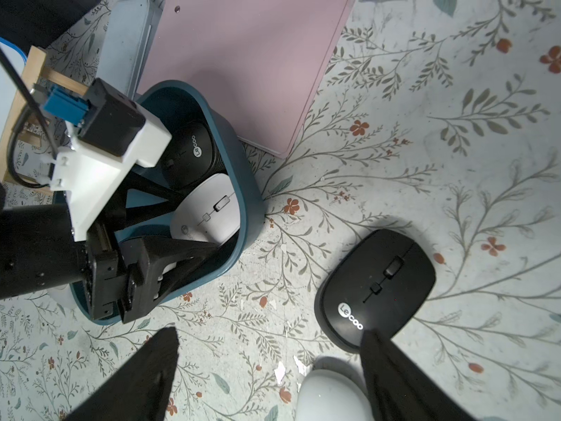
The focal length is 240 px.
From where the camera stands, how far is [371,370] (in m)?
0.090

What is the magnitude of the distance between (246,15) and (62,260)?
27.9cm

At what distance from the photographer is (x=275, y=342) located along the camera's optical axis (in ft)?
0.762

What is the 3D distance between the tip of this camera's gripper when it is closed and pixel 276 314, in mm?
145

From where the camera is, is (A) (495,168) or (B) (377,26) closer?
(A) (495,168)

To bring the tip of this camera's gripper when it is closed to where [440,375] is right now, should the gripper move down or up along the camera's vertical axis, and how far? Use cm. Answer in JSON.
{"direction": "down", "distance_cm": 6.3}

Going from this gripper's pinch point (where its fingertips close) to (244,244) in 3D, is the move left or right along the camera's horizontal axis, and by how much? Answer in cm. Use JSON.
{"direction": "left", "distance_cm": 2.4}

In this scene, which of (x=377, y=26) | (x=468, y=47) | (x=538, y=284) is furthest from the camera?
(x=377, y=26)

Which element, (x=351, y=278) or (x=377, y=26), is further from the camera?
(x=377, y=26)

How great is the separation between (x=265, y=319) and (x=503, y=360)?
7.06 inches

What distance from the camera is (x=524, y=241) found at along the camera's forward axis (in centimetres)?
16.6

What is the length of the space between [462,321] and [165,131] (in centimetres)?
24.0

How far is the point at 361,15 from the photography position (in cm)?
21.8

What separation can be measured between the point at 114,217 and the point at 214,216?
0.077m

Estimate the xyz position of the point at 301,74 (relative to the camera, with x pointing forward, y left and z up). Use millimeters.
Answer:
(236, -20, 127)

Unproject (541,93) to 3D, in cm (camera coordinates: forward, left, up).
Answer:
(16.7, -17.7, 7.4)

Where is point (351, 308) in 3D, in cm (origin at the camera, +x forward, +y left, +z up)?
(17.7, -5.2, -6.7)

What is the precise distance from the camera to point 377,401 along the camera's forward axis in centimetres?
8.7

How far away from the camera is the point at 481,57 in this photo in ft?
0.594

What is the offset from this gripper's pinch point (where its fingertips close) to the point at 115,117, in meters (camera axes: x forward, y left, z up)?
(0.033, 0.091, 0.098)

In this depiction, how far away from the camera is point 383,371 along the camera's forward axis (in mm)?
81

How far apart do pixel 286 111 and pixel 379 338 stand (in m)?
0.208

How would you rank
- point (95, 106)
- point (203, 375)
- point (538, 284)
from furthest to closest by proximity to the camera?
point (203, 375) > point (538, 284) > point (95, 106)

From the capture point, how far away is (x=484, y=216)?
0.175 m

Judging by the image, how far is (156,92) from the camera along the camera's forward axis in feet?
0.683

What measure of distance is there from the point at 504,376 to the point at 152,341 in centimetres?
22.0

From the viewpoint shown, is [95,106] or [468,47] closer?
[95,106]
